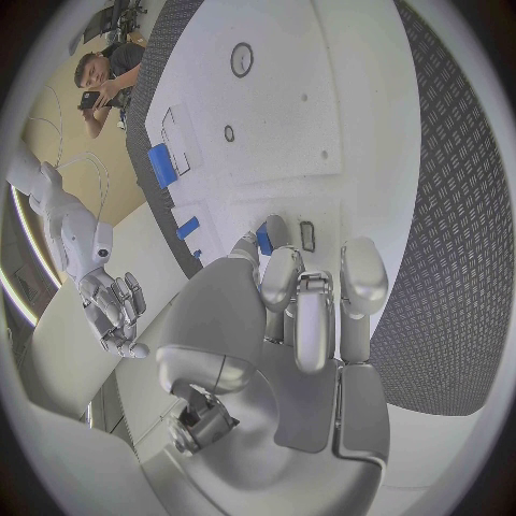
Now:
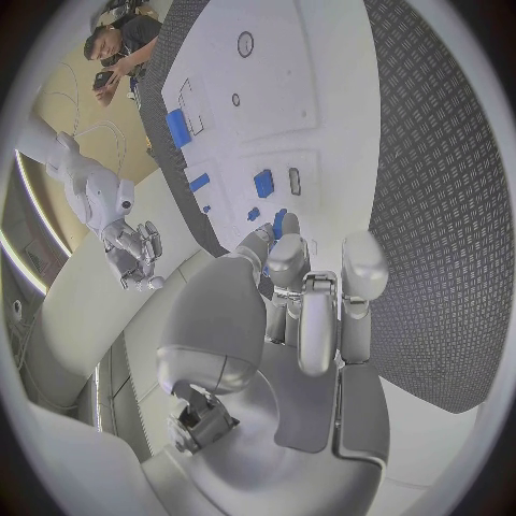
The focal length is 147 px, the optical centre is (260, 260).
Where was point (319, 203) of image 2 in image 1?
[337, 261]
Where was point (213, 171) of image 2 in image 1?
[203, 216]
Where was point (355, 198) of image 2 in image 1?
[380, 255]
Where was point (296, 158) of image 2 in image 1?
[310, 210]
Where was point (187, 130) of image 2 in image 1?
[172, 168]
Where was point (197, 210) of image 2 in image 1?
[187, 252]
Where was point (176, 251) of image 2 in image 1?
[167, 286]
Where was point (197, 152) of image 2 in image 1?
[184, 193]
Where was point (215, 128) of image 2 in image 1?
[204, 167]
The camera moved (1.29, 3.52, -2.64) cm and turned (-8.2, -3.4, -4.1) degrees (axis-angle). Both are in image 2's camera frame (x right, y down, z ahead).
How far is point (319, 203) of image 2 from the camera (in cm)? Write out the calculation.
Match in image 1: (337, 261)
Lens distortion: too large to triangulate
Depth by eye ≈ 13.6 cm
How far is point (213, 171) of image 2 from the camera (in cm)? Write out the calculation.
Match in image 1: (203, 216)
Lens distortion: too large to triangulate
Depth by eye ≈ 22.5 cm
